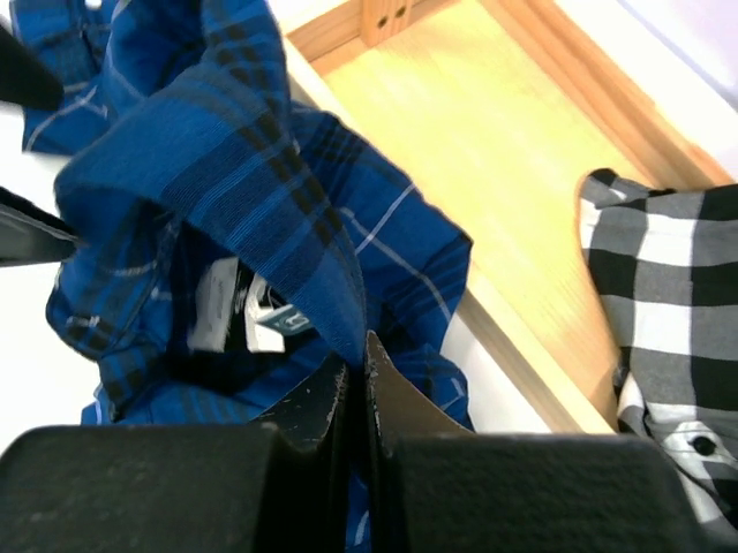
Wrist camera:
Now find how far the surface at (657,355) is from the surface at (709,180).
~15.2 cm
From where this photo was taken, how far away is the shirt at pixel (232,151)?
~10.9 cm
